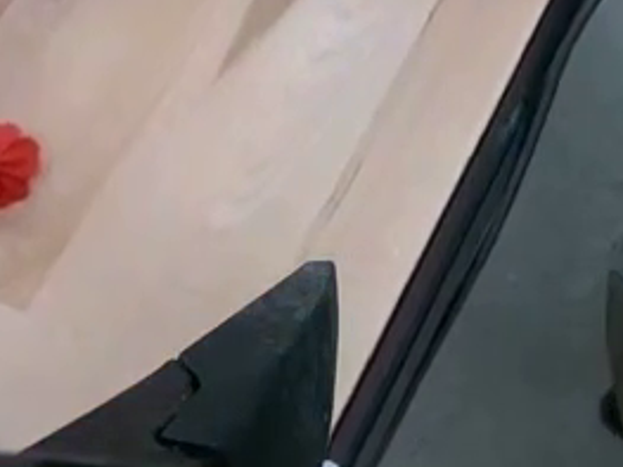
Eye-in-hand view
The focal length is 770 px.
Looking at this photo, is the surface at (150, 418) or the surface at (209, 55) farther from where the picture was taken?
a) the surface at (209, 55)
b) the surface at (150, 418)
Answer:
a
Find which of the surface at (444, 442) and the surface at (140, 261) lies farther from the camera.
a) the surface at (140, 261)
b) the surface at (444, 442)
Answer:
b
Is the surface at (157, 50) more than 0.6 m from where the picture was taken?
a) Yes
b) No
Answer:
b
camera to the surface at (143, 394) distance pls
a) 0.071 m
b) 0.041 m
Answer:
a
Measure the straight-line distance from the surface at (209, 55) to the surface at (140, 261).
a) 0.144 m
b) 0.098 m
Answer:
b
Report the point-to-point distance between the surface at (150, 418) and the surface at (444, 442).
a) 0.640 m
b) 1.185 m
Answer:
b
